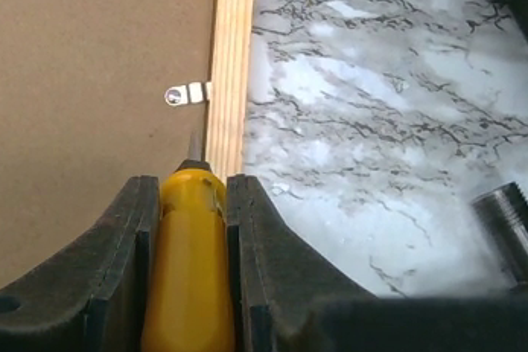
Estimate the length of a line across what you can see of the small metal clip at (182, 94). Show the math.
Physical size ≈ 1.9 cm
Opposite edges: (164, 97), (208, 91)
Size in pixels = sqrt((208 - 164)^2 + (97 - 91)^2) = 44 px
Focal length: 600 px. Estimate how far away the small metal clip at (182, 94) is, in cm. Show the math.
Distance from the camera = focal length * physical size / size in pixels = 600 * 1.9 / 44 = 25.9 cm
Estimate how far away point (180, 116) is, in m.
0.25
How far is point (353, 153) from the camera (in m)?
0.26
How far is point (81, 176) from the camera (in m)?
0.25
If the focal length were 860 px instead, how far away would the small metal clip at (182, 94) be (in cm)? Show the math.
Distance from the camera = focal length * physical size / size in pixels = 860 * 1.9 / 44 = 37.1 cm
